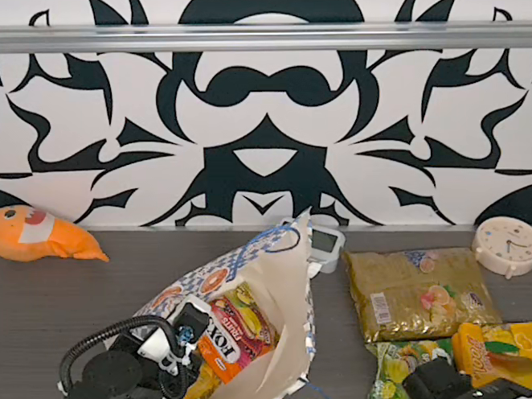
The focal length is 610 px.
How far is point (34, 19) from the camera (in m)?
0.95
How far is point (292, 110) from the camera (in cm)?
107.5
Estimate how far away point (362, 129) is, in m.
1.12
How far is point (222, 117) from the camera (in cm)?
108.7
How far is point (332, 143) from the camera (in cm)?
113.8
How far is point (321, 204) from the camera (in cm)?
124.5
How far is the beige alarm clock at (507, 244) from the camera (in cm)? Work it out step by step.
Endpoints: (483, 221), (531, 268)
True span ~ 13.1 cm
Span in the image = sqrt((531 - 483)**2 + (268 - 221)**2) = 67 px
Distance from the camera = focal length * true span / span in the image = 610 * 13.1 / 67 = 119.3 cm
